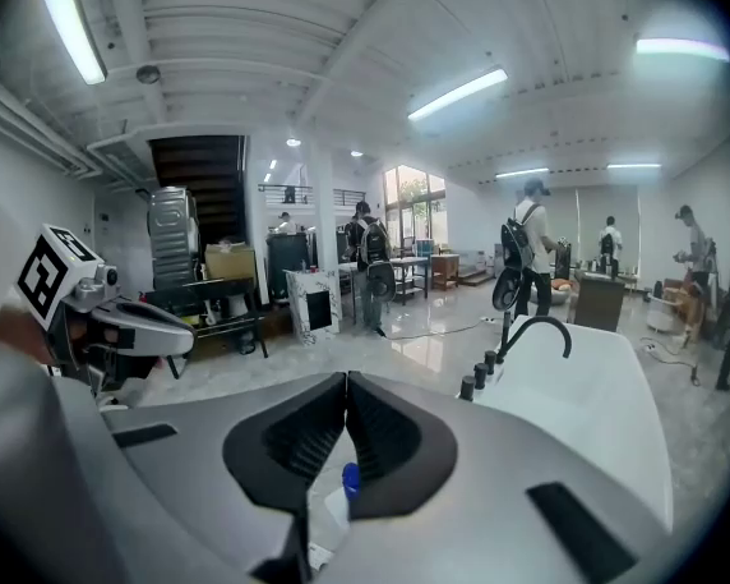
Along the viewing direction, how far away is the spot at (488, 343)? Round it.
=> It's 192 centimeters away.
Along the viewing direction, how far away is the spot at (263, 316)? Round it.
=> It's 226 centimeters away.
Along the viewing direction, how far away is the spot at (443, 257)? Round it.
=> It's 403 centimeters away.
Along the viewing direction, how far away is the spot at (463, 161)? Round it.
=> It's 356 centimeters away.
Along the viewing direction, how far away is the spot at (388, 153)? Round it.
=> It's 306 centimeters away.
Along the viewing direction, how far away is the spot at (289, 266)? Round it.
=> It's 262 centimeters away.
